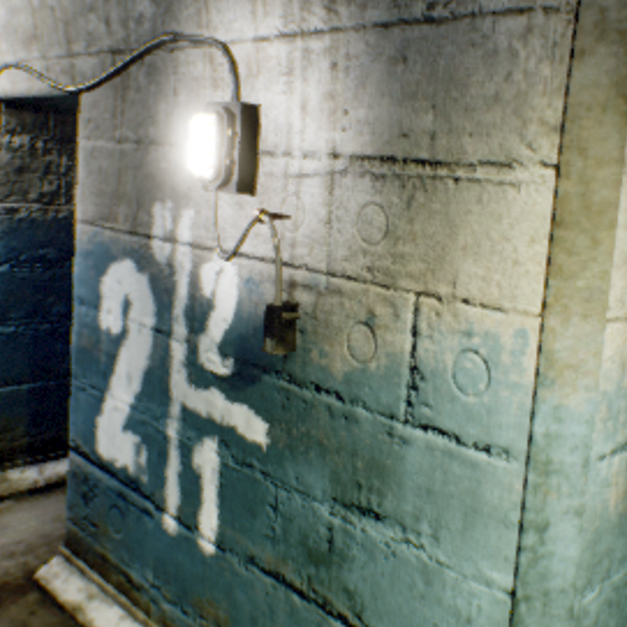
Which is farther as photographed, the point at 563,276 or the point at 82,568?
the point at 82,568

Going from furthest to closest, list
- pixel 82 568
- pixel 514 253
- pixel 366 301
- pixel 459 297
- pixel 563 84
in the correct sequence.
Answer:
pixel 82 568 > pixel 366 301 > pixel 459 297 > pixel 514 253 > pixel 563 84

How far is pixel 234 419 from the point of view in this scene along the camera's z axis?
2493 millimetres

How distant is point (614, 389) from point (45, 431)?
3.62 meters

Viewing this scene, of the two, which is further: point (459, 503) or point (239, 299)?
point (239, 299)

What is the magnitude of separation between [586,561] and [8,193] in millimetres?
3498

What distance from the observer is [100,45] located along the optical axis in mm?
2953

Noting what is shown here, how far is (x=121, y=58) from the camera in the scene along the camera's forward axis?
9.39 ft

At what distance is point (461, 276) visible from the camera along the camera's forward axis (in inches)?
68.9

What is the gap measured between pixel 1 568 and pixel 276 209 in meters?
2.39

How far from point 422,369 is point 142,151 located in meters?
1.50

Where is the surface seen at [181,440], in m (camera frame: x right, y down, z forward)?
(-0.44, 0.44, 2.74)

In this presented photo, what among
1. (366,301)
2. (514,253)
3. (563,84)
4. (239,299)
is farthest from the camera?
(239,299)

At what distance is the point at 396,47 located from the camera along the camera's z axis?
1834mm

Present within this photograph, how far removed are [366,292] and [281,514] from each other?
0.79 meters

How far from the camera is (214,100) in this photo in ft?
8.05

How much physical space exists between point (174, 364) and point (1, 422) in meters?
2.03

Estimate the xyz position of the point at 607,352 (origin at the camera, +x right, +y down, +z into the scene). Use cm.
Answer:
(68, 9, 163)

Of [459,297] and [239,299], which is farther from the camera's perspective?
[239,299]

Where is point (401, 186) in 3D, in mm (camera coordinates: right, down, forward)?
(236, -331, 1874)

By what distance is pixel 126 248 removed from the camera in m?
2.95

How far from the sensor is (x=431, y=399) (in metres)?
1.85

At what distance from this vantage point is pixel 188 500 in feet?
8.97
